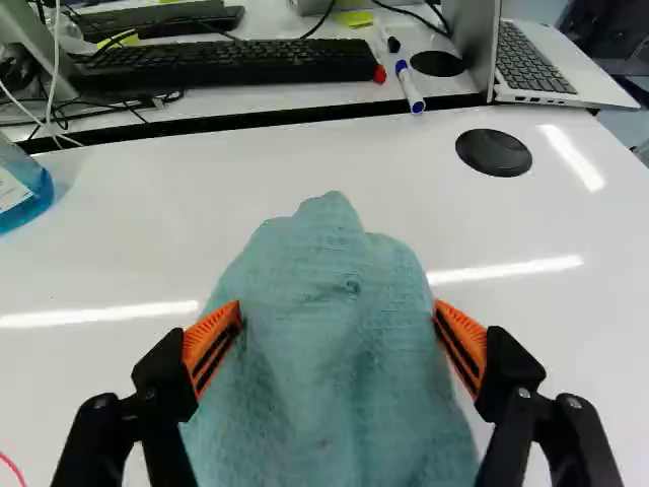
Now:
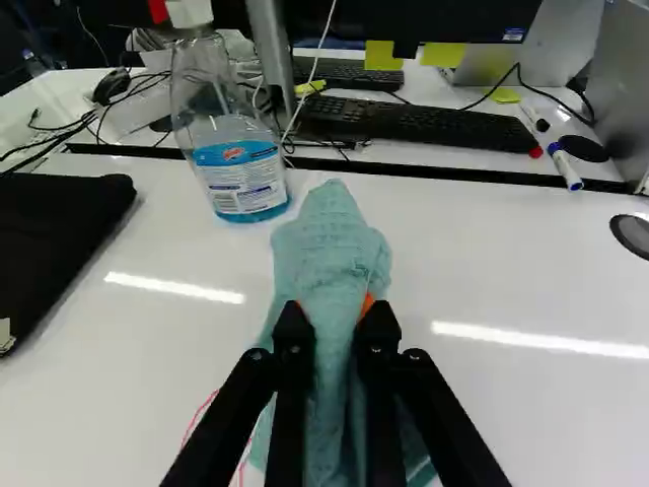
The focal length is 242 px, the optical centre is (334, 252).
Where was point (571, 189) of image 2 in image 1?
[414, 111]
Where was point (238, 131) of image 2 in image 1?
out of view
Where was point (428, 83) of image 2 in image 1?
[272, 16]
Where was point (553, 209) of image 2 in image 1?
[394, 138]
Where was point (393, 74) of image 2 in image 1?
[226, 11]
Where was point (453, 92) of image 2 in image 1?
[301, 23]
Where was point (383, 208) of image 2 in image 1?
[183, 176]
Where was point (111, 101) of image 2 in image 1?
out of view
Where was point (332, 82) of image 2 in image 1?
[146, 31]
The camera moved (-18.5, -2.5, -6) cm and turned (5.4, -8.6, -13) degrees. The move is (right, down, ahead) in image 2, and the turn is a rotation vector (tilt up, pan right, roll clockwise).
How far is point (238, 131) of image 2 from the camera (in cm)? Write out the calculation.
In image 1: out of view, so can't triangulate
Depth by eye ≈ 25.8 cm
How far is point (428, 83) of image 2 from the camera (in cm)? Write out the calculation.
In image 1: (272, 16)
Lens distortion: small
Without the rotation = (272, 16) rotated by (-5.4, 8.6, 13) degrees = (359, 56)
Parallax in x = 359 - 428 = -69 px
Pixels from centre = 359 - 334 = 25 px
Depth = (focal length × move right - pixels from centre × move ahead) / parallax = (242 × (-18.5) - 25 × (-6)) / (-69) = (-4477 - (-150)) / (-69) = -4327 / (-69) = 62.7 cm
